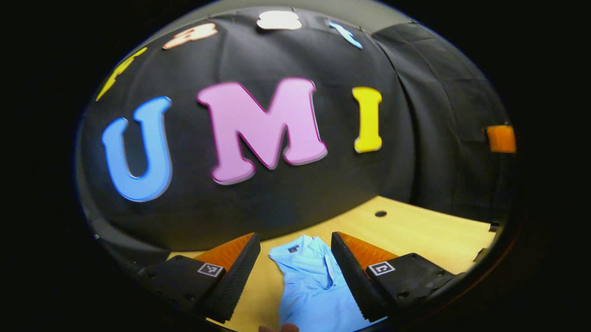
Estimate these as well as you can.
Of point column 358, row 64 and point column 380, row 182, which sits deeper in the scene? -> point column 380, row 182
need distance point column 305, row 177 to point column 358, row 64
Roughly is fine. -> approximately 594 mm
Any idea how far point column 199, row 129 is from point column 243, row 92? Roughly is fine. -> approximately 159 mm
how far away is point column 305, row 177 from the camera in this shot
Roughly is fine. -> approximately 455 mm
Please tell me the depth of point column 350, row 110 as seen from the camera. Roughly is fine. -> approximately 461 mm
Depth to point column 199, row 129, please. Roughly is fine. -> approximately 305 mm
